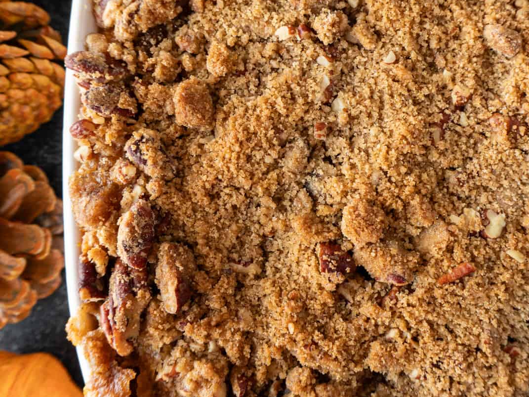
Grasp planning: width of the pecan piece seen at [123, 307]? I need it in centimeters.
Roughly 1.2 centimetres
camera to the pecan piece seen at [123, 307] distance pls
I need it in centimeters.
Roughly 21.4 centimetres
